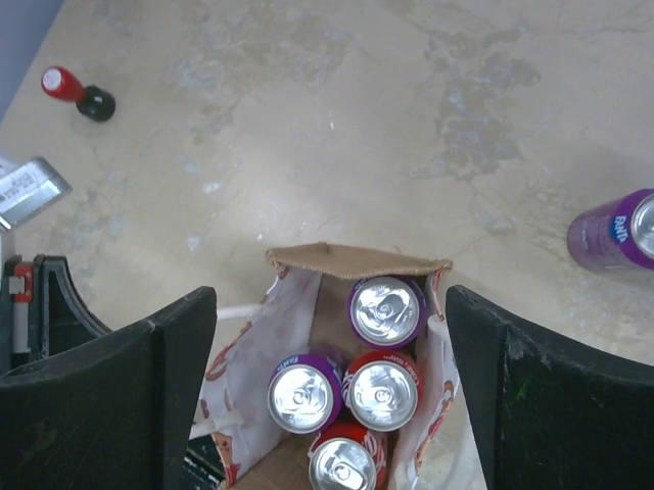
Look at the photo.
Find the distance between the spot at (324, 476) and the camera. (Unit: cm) 31.7 centimetres
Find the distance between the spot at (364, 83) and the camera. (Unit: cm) 45.7 centimetres
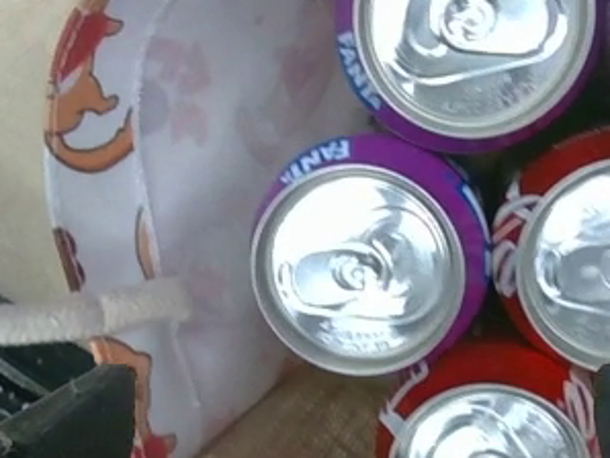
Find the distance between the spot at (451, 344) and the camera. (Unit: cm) 21.0 centimetres
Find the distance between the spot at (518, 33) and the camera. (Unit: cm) 18.2 centimetres
